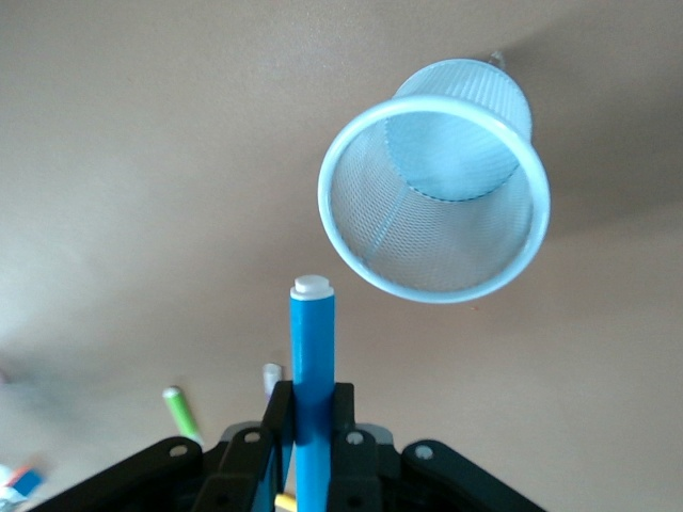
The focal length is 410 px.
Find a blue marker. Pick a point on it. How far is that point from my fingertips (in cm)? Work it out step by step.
Where the fingertips would meet: at (317, 407), depth ≈ 16.4 cm
Blue marker: at (312, 298), depth ≈ 13.4 cm
Forward = object depth − fingertip depth = 13.4 − 16.4 = -3.0 cm
Right of the fingertips ≈ 0.0 cm
Down from the fingertips ≈ -4.7 cm
Straight-line distance = √(forward² + right² + down²) = √((-3.0)² + 0.0² + (-4.7)²) = 5.6 cm
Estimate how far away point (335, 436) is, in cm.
12.0
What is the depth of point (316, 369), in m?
0.139
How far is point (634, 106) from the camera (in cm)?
19.7
